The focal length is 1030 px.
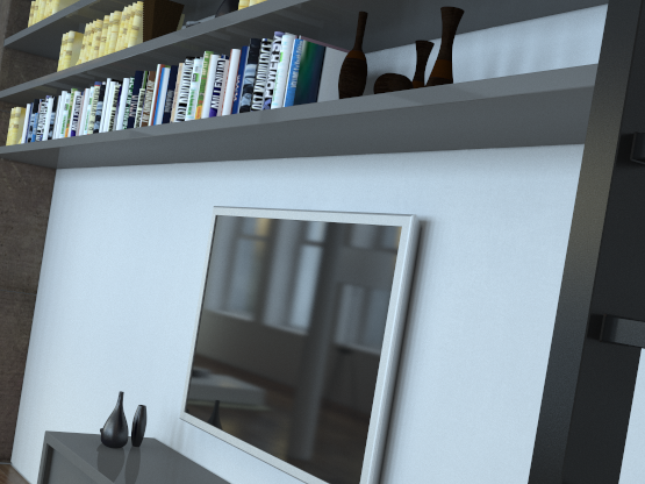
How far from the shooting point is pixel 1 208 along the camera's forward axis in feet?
19.3

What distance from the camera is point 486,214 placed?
2.58 m

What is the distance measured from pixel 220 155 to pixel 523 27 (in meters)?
1.53

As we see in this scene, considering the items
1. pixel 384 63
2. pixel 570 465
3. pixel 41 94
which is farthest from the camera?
pixel 41 94

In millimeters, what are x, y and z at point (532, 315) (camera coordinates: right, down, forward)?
(486, 171, 2375)

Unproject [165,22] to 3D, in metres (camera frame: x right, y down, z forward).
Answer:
(-0.60, -0.84, 4.03)

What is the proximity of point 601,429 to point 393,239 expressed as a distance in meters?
1.34

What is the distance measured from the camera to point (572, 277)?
1536 mm

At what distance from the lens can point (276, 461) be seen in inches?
124

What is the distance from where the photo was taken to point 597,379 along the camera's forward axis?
4.95ft

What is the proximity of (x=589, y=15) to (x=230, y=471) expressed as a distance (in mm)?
1986

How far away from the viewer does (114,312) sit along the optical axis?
481 centimetres

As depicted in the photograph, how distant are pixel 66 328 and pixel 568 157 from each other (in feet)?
12.0

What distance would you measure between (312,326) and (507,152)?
88 cm

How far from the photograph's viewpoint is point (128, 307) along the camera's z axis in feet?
15.3

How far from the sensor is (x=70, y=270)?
5507mm

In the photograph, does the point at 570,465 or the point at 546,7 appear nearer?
the point at 570,465

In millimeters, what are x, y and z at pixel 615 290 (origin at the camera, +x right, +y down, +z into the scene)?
(431, 71, 1516)

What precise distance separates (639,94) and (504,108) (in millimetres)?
567

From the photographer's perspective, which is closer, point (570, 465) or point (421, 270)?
point (570, 465)

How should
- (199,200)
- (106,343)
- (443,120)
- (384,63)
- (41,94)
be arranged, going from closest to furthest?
1. (443,120)
2. (384,63)
3. (199,200)
4. (106,343)
5. (41,94)

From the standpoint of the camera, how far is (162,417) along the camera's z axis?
4140 mm
